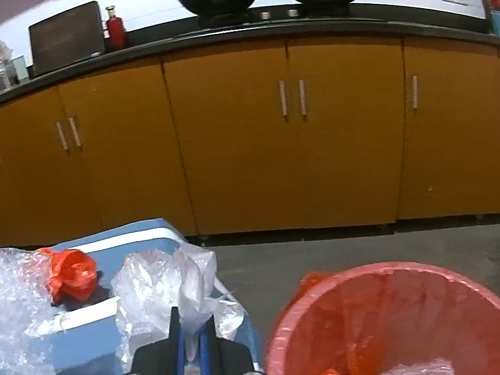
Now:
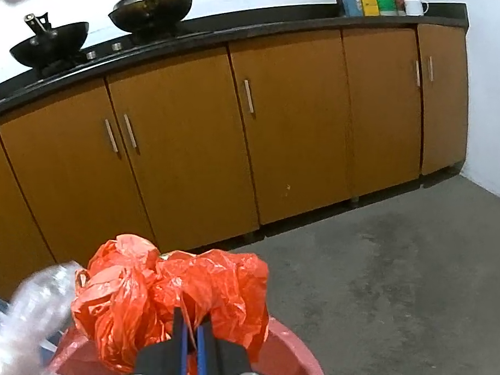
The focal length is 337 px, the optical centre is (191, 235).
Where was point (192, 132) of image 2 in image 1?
[358, 113]
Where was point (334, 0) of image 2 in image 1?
[482, 15]
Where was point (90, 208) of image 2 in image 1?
[245, 165]
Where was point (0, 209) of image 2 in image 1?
[148, 147]
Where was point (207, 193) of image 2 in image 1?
[359, 176]
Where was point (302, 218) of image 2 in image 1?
[432, 222]
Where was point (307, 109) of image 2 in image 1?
[461, 117]
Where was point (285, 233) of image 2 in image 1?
[415, 233]
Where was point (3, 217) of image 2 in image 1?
[149, 155]
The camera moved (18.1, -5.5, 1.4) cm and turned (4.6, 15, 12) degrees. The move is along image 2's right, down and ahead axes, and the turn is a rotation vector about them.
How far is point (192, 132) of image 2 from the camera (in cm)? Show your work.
Same point in image 1: (358, 113)
Lens distortion: too large to triangulate
Estimated depth: about 100.4 cm
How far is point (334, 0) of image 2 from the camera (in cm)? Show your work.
Same point in image 1: (482, 15)
Lens distortion: too large to triangulate
Estimated depth: about 128.5 cm
